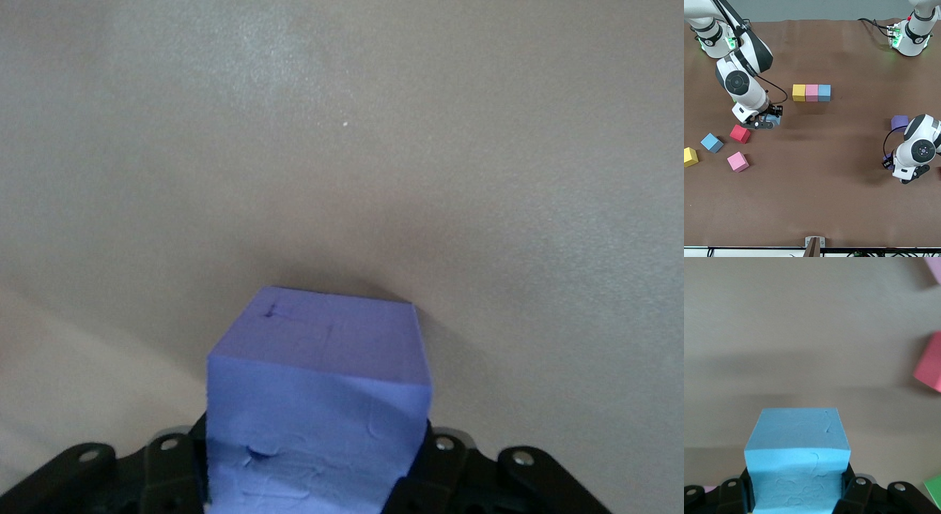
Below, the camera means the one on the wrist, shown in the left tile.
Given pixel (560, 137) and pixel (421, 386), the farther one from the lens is pixel (560, 137).
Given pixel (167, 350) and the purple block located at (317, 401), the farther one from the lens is pixel (167, 350).
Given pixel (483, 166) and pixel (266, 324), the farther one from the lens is pixel (483, 166).
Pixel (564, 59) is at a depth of 133 mm.
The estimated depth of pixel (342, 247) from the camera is 159 mm.
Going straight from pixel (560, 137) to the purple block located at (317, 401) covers 117 mm.
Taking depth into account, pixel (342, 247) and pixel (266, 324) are 48 mm apart.
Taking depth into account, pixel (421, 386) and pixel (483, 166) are 82 mm apart.
